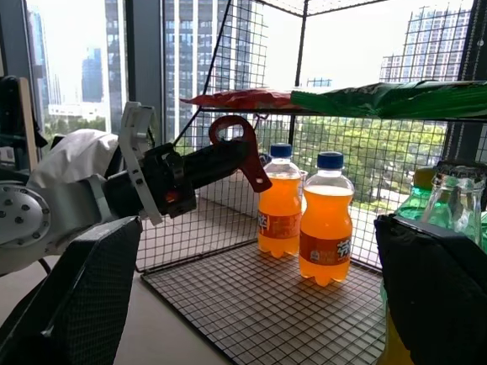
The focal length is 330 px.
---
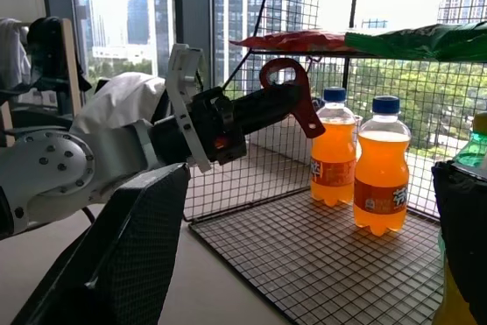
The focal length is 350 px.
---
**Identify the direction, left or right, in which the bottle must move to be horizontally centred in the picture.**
Left

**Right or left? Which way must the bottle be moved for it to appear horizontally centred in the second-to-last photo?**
Left

